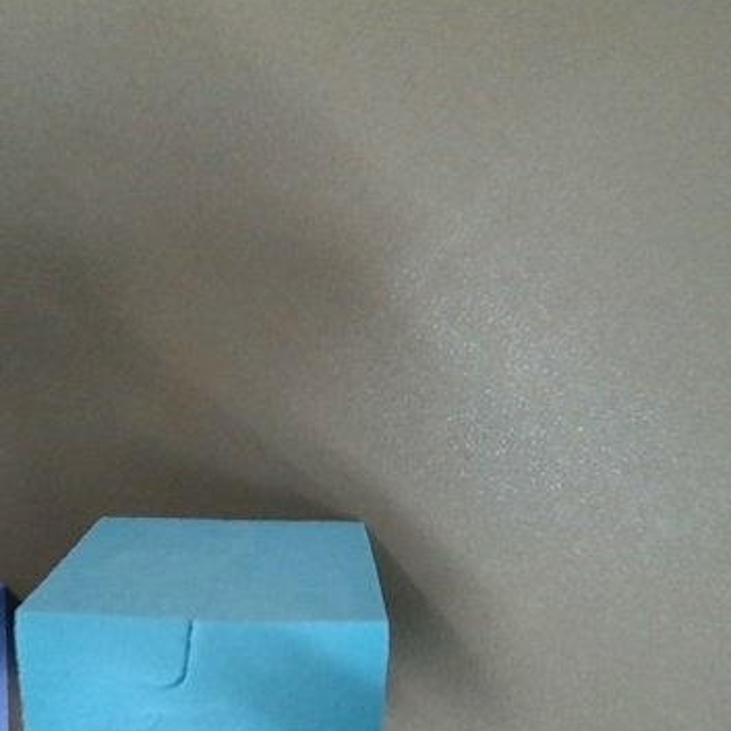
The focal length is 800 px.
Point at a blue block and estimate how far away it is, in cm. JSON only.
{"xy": [203, 659], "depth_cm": 12.9}
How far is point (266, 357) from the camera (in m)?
0.172
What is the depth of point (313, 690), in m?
0.129
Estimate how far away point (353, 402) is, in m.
0.172
